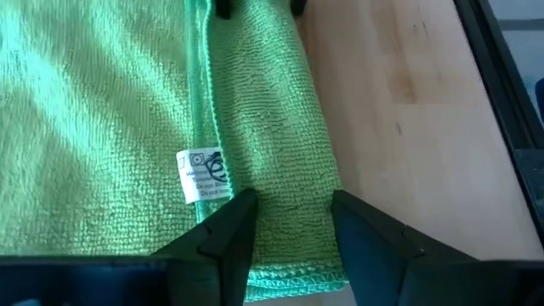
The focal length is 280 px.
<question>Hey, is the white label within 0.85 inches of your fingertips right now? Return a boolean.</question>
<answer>false</answer>
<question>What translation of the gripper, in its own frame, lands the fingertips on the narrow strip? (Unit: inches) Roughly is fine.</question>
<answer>left: 0; up: 1; forward: 0</answer>
